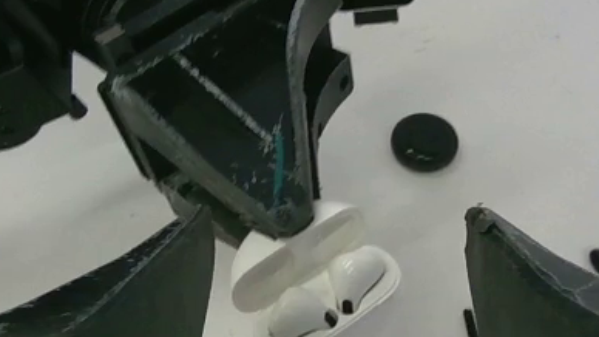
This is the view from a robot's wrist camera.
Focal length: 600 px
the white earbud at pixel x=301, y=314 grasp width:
1.6 centimeters
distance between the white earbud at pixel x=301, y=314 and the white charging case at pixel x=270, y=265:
1.6 centimeters
